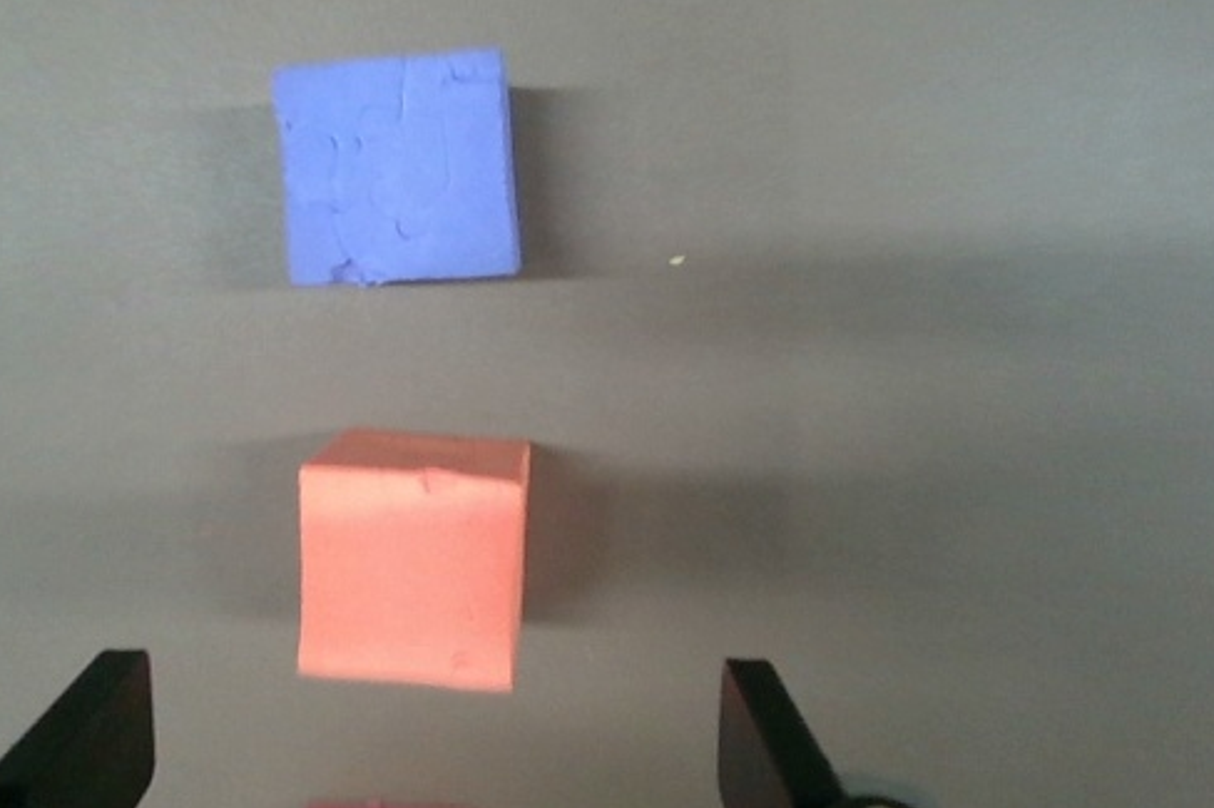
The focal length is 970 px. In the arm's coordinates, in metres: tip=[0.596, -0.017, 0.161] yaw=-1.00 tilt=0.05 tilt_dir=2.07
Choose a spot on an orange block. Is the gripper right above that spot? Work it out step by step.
Orange block: at (414, 558)
Spot straight below the gripper: (478, 542)
Gap right in the image ≈ -0.018 m
Gap up in the image ≈ -0.004 m
Image right, in the arm's axes = (cos(yaw), sin(yaw)) = (cos(-1.00), sin(-1.00)) = (0.540, -0.841)
Image up, in the arm's axes = (-sin(yaw), cos(yaw)) = (0.841, 0.540)
Move = gap right × image right + gap up × image up = -0.018 × (0.540, -0.841) + (-0.004) × (0.841, 0.540) = (-0.013, 0.013) m
Goal = tip + move = (0.596, -0.017) + (-0.013, 0.013) = (0.583, -0.004) m
Distance to move = √((-0.013)² + 0.013²) = 0.018 m
Lined up (within 0.02 m)? 0.018 < 0.02, so yes
